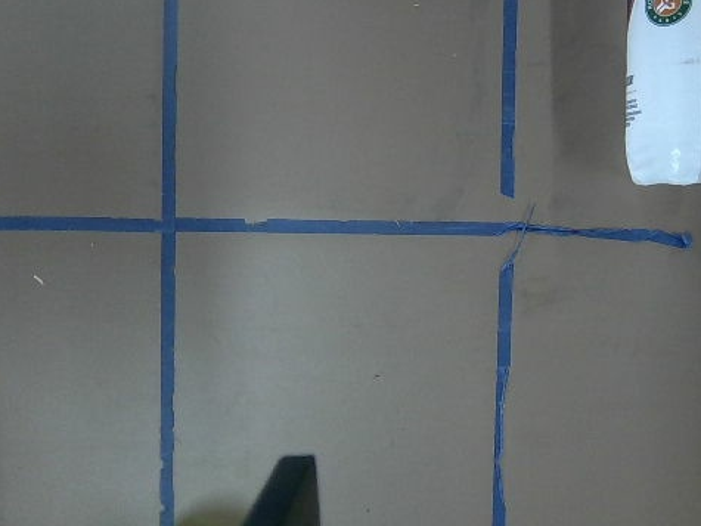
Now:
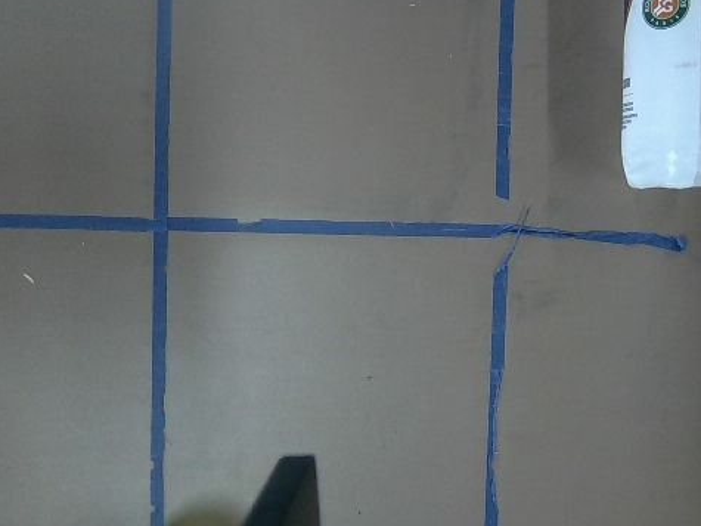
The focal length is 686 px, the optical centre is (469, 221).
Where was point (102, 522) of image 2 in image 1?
[112, 521]
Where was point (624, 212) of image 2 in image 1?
[629, 208]
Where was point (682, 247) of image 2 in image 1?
[687, 244]
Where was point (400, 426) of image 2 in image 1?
[407, 424]
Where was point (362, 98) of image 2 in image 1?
[367, 98]
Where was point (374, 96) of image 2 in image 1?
[378, 96]
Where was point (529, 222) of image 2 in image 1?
[533, 220]
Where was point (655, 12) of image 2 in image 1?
[658, 9]
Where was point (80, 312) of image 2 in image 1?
[89, 313]
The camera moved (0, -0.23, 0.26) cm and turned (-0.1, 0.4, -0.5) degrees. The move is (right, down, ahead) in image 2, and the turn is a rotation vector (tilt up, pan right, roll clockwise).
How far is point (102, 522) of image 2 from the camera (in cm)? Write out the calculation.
Match in image 1: (112, 521)
Lens distortion: small
Corrected for the turn = (112, 521) rotated by (0.1, -0.4, 0.5) degrees = (104, 518)
Parallax in y = 518 - 522 = -4 px, too small to triangulate
Estimated depth ≈ 49.3 cm
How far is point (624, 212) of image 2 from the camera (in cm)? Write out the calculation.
Match in image 1: (629, 208)
Lens distortion: small
Corrected for the turn = (629, 208) rotated by (0.1, -0.4, 0.5) degrees = (624, 208)
Parallax in y = 208 - 212 = -4 px, too small to triangulate
Estimated depth ≈ 50.0 cm
